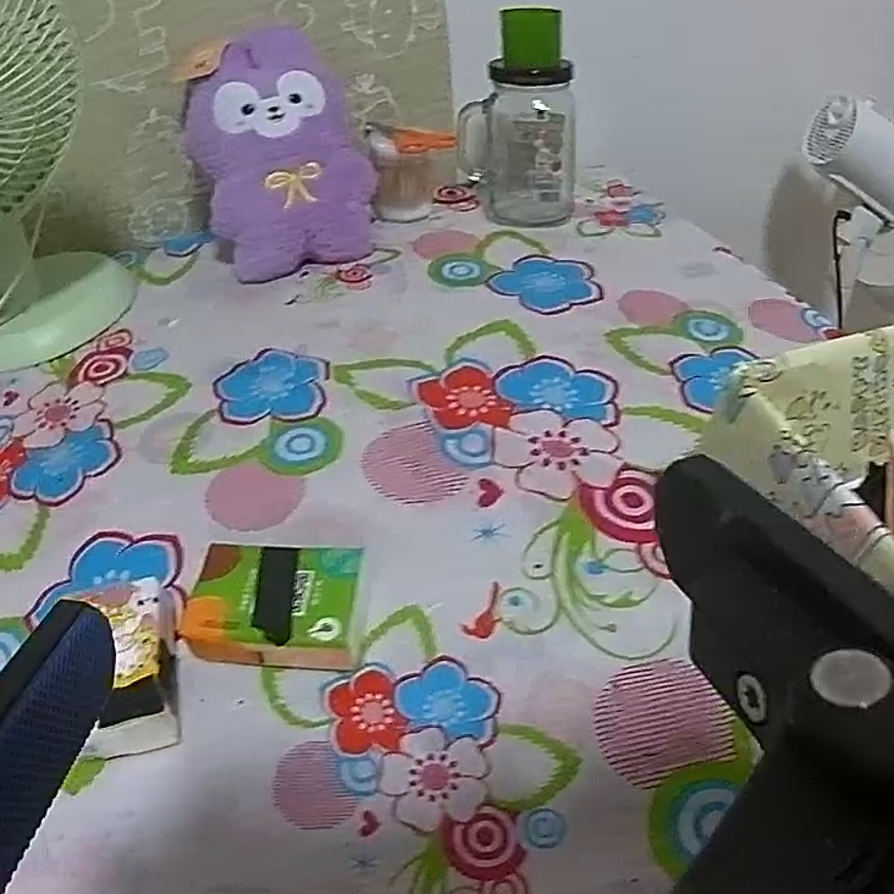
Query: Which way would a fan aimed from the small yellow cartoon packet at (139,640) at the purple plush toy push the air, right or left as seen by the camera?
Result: Right.
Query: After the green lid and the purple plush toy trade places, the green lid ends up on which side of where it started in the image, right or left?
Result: Left.
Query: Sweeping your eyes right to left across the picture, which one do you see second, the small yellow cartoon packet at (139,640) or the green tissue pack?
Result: The small yellow cartoon packet.
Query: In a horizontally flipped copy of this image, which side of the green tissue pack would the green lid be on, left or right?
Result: Left.
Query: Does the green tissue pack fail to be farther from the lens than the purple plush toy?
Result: Yes.
